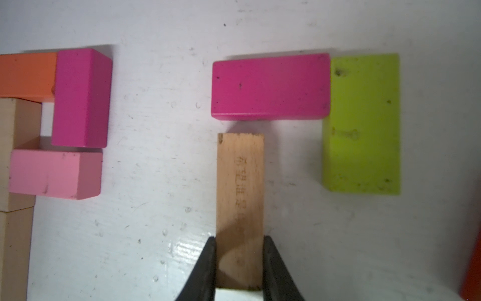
Question: how long is the magenta block at (x=84, y=67)
Tell me briefly.
Answer: Somewhere around 5.9 cm.

Question: which one is more distant the lime green block at (x=361, y=158) or the magenta block at (x=84, y=67)
Answer in a sentence.
Answer: It's the magenta block.

Question: Now find how far the lime green block at (x=361, y=158) is from the magenta block at (x=84, y=67). Tell me briefly.
Answer: Just about 16.7 cm.

